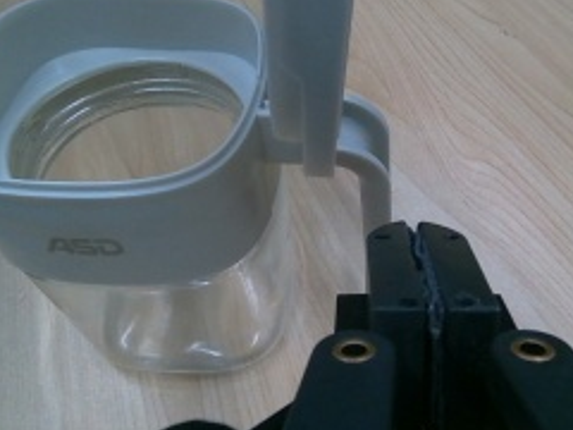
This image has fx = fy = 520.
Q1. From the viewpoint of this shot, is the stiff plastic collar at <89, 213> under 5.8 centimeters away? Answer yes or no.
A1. No.

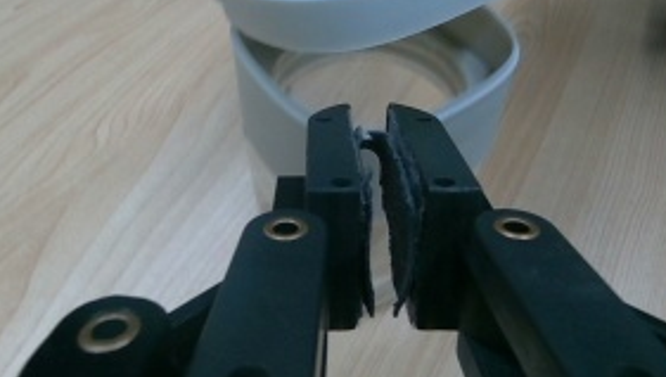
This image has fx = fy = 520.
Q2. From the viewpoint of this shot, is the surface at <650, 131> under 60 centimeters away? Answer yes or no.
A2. Yes.

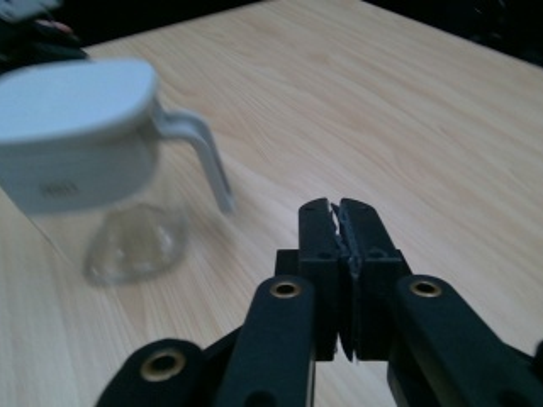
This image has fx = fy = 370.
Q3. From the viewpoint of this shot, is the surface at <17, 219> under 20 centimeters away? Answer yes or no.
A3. No.

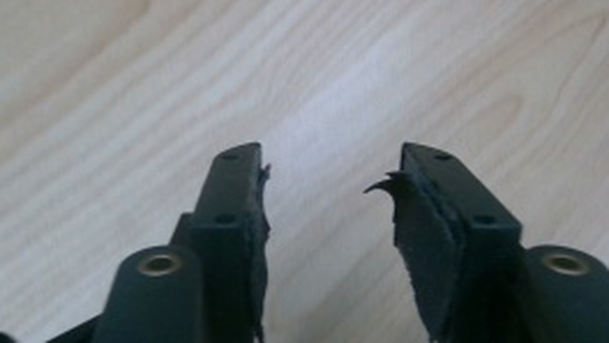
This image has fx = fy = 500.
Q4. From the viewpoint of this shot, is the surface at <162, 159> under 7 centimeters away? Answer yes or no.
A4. No.

